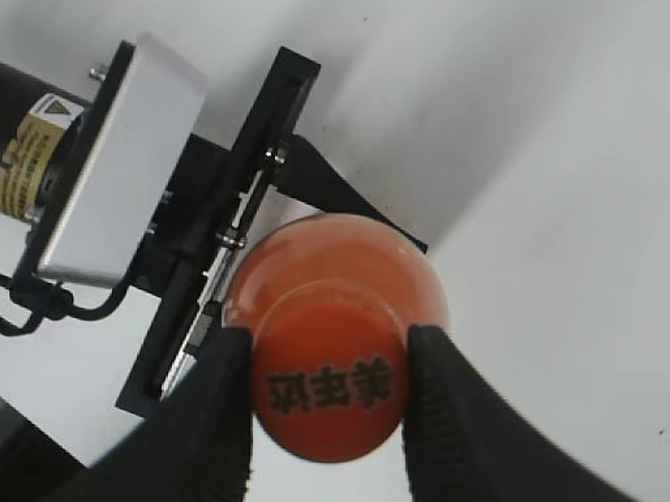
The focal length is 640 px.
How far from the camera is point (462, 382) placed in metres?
0.095

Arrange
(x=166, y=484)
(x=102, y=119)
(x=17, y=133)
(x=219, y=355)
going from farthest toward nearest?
(x=17, y=133)
(x=102, y=119)
(x=219, y=355)
(x=166, y=484)

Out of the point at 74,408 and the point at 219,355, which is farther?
the point at 74,408

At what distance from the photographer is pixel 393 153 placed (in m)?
0.344

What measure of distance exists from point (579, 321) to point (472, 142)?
0.367ft

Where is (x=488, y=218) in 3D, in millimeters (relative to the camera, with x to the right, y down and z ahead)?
(82, -18, 343)

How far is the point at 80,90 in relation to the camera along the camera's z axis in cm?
35.0

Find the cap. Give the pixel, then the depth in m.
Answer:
(329, 391), 0.113 m

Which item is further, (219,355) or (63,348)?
(63,348)

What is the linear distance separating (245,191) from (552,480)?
0.683ft

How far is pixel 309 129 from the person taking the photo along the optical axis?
0.345m

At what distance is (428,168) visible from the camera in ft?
1.126

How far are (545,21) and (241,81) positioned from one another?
0.163 m

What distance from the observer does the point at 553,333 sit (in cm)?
34.6

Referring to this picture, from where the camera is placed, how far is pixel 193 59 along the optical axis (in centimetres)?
34.6

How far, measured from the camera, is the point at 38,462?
0.724 metres

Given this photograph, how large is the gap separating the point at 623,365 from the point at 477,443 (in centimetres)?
30.1

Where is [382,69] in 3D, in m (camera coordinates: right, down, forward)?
(0.025, -0.097, 0.341)
